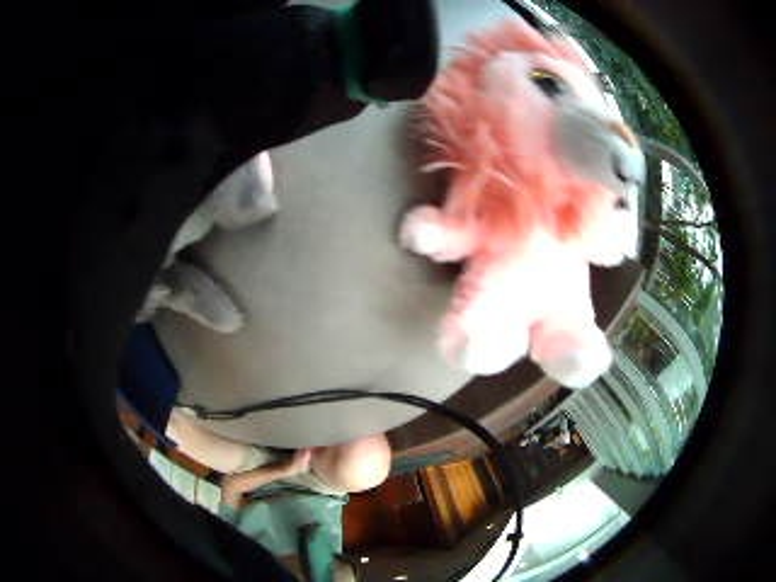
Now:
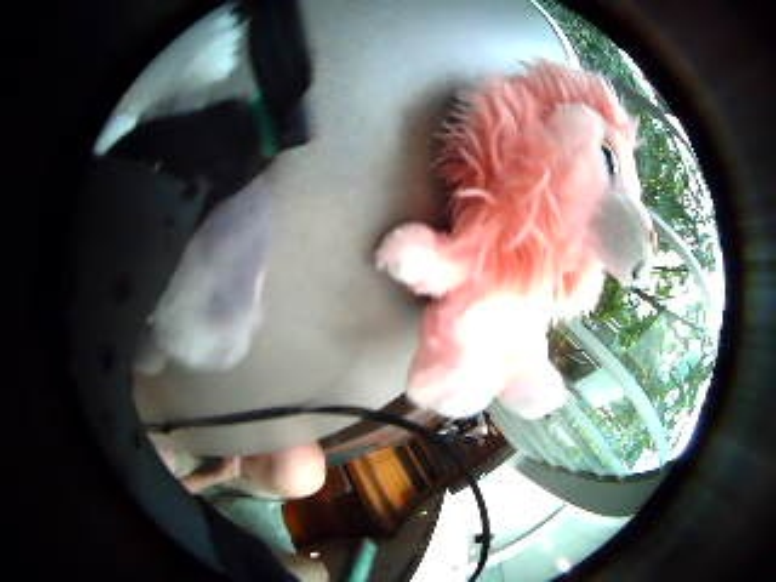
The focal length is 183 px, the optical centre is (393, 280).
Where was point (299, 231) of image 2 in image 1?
[337, 233]
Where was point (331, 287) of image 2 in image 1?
[370, 273]
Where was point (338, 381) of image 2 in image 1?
[395, 366]
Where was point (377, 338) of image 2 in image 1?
[422, 319]
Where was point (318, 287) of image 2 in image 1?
[360, 274]
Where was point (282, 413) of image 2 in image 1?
[341, 396]
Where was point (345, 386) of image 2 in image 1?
[403, 372]
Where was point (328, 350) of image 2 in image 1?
[379, 331]
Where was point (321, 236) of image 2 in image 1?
[354, 234]
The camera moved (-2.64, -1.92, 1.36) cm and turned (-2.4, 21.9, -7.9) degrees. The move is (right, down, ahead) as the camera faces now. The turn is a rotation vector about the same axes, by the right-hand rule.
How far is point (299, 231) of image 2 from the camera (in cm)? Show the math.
In image 1: (337, 233)
Lens distortion: too large to triangulate
Depth by eye ≈ 7.5 cm
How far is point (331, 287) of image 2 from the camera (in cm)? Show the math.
In image 1: (370, 273)
Lens distortion: small
Without the rotation = (370, 273) rotated by (2.4, -21.9, 7.9) degrees = (293, 255)
Parallax in x = 293 - 331 = -38 px
Pixels from centre = 293 - 393 = -100 px
Depth = (focal length * move right - pixels from centre * move ahead) / parallax = (183 * (-2.64) - (-100) * 1.36) / (-38) = (-483.12 - (-136)) / (-38) = -347.12 / (-38) = 9.1 cm
